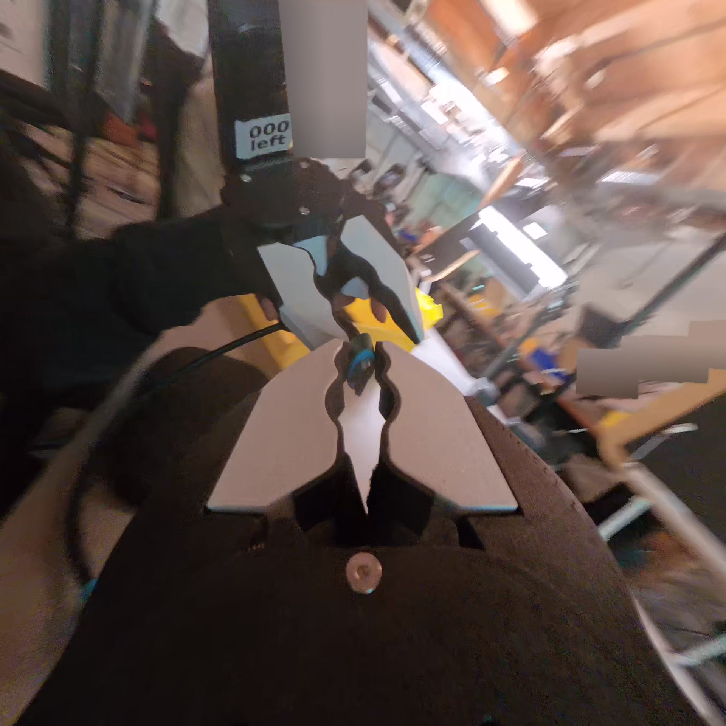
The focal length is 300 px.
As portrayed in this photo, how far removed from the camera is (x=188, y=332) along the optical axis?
38.9 cm

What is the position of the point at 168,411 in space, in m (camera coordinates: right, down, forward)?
(-0.164, 0.041, 0.256)

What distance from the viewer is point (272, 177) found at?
191mm

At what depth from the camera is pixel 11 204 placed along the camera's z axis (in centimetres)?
23.2

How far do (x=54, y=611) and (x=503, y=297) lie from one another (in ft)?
10.19

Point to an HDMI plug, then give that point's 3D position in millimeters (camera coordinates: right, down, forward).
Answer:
[360, 369], at (-1, 3, 132)

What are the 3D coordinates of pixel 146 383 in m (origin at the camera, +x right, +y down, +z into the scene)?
(-0.191, 0.019, 0.269)

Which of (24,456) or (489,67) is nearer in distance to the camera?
(24,456)

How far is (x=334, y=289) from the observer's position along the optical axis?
0.701 ft

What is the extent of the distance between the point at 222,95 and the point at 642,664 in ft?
0.74

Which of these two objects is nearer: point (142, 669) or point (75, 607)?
point (142, 669)

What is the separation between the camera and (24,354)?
26.1 centimetres

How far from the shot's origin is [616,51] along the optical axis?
3.15m

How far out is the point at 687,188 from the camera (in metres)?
2.90

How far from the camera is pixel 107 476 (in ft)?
0.68

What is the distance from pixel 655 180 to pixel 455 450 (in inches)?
188.24

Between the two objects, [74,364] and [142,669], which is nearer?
[142,669]

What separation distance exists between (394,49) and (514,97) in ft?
6.58
